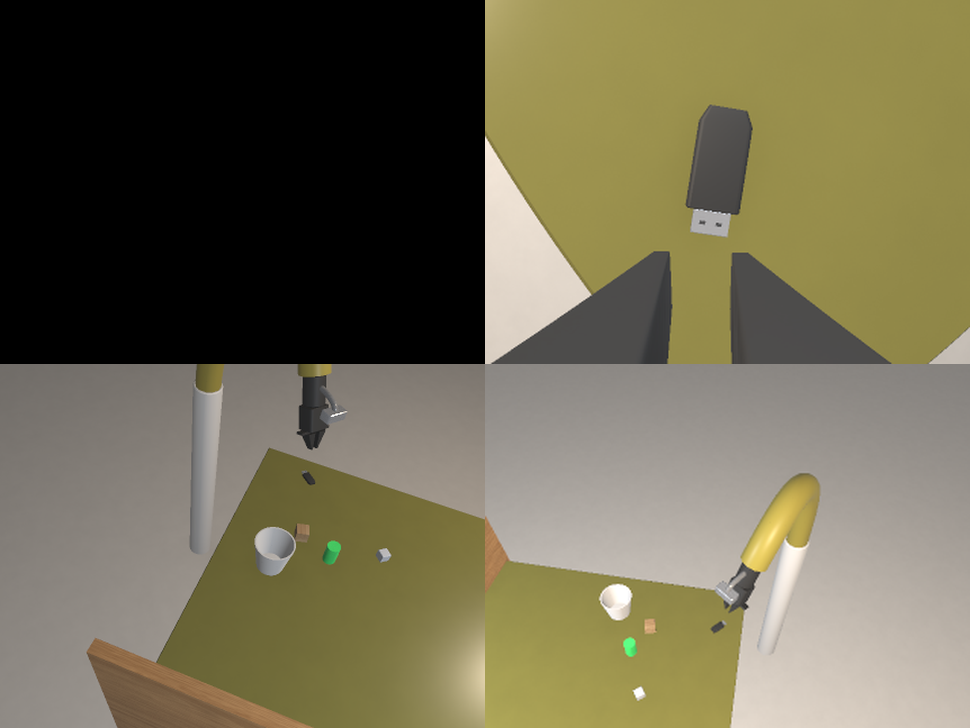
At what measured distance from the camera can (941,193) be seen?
0.20 metres

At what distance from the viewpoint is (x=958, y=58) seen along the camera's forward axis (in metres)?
0.20

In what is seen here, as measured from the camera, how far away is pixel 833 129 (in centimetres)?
19.0

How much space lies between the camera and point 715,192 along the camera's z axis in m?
0.18

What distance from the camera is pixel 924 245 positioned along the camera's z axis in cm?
19.7

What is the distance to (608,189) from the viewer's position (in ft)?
0.59

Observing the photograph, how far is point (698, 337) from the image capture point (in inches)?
7.37
